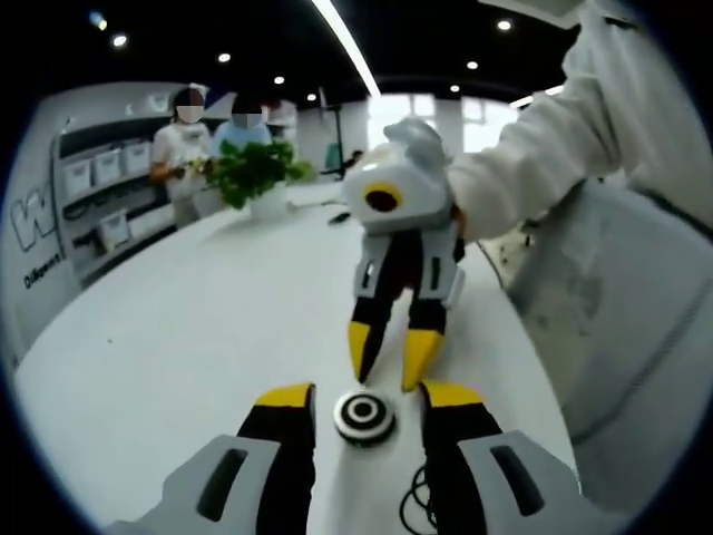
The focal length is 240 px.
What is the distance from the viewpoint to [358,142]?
460.3 centimetres

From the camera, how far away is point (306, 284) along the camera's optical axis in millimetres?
343

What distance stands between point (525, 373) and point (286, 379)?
220mm

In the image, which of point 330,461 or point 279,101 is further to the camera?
point 279,101

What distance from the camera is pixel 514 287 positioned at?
0.295 m

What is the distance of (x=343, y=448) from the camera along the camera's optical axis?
0.131m

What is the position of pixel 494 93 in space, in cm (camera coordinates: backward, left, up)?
(-340.8, -283.6, 390.0)

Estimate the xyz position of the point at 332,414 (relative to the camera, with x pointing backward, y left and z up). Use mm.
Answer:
(-158, 23, -108)

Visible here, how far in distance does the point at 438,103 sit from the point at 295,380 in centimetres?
555.6

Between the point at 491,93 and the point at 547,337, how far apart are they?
18.784 ft

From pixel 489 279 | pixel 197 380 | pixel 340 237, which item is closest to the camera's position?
pixel 197 380

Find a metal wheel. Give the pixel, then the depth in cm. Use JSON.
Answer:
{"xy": [364, 415], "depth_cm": 13.9}

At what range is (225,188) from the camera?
63.9 cm

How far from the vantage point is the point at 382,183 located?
15.0 centimetres

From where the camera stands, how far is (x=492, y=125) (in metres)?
3.828

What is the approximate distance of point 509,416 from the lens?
13.5 cm

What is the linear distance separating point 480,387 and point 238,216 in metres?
1.044

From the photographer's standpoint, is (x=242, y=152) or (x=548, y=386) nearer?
(x=548, y=386)
